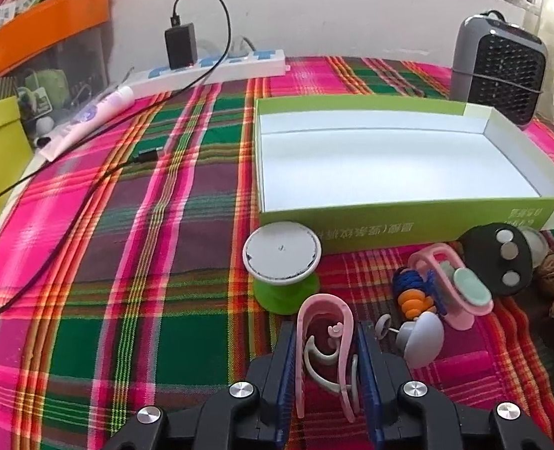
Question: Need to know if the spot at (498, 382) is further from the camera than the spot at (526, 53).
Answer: no

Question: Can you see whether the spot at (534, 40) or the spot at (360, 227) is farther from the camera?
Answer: spot at (534, 40)

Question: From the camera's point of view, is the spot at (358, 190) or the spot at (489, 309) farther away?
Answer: spot at (358, 190)

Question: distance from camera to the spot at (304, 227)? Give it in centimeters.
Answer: 14.0

